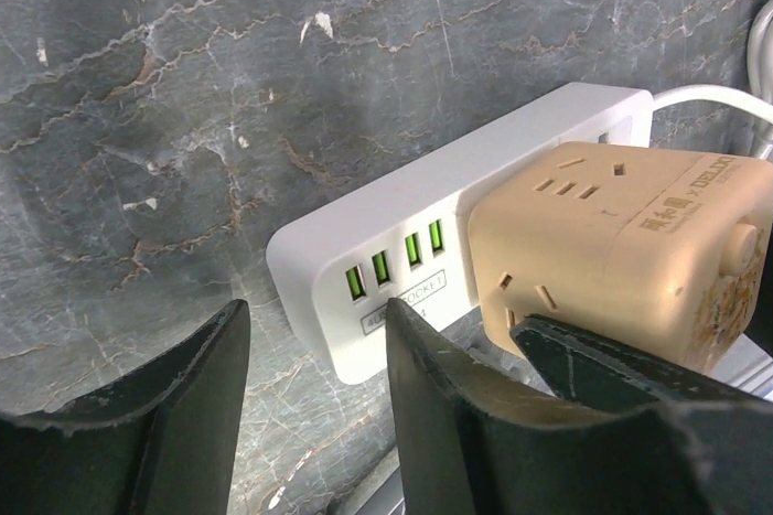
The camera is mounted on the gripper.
If we moved the plug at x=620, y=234 instead of the camera, which way sideways would it need to go to be horizontally centred in the photo?
Answer:
Left.
Going by the photo, to move the power strip to where the plug is, would you go right or left?
Answer:
Right.
